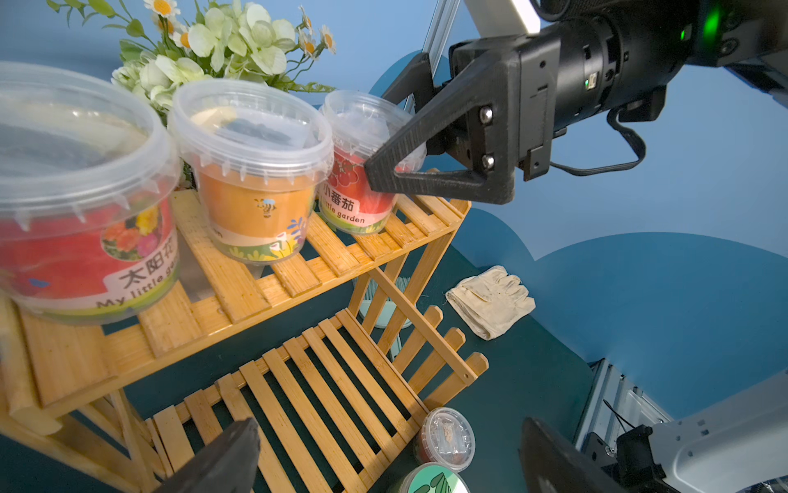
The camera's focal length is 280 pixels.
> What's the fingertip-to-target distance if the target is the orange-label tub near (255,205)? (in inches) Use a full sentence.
The distance separating the orange-label tub near (255,205) from the fingertips is 4.0 inches.
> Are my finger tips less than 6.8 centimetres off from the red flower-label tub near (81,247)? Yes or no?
no
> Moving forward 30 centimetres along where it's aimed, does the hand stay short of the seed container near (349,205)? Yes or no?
no
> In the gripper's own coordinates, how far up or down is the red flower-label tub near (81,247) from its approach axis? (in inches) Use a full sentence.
The gripper's vertical error to the red flower-label tub near (81,247), expressed in its own frame, is 2.1 inches up.
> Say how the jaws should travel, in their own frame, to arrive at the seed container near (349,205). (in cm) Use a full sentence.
The TCP reaches the seed container near (349,205) after a tool-frame translation of 2.6 centimetres to the left, 4.0 centimetres up and 11.6 centimetres forward.
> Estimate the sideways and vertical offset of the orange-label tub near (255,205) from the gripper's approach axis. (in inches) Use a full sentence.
Aligning the claw with the orange-label tub near (255,205) in the gripper's own frame takes 2.4 inches to the left and 2.2 inches up.
